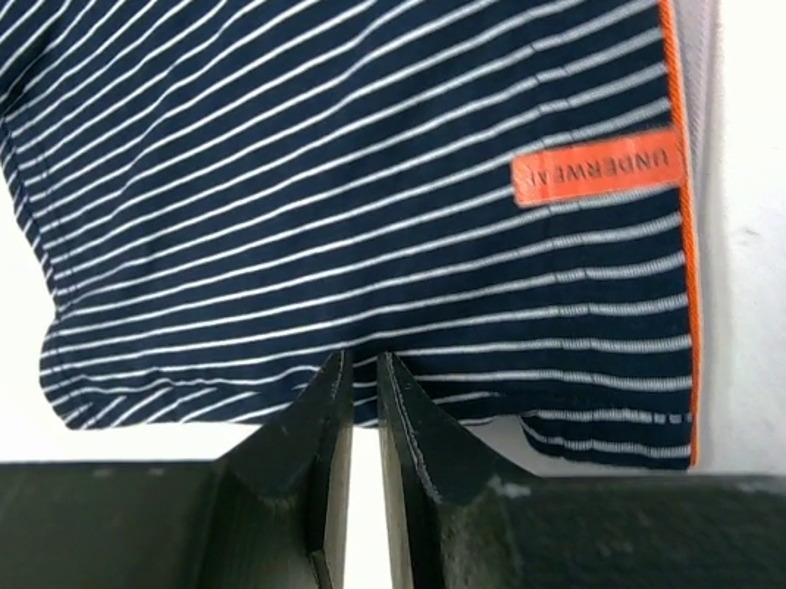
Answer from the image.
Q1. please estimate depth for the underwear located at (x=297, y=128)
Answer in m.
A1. 0.146m, roughly.

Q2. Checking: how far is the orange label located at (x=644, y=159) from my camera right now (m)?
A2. About 0.104m from the camera.

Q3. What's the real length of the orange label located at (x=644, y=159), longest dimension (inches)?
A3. It comes to about 1.2in.

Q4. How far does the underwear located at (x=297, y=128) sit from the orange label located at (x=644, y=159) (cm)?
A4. It comes to 8.1cm.

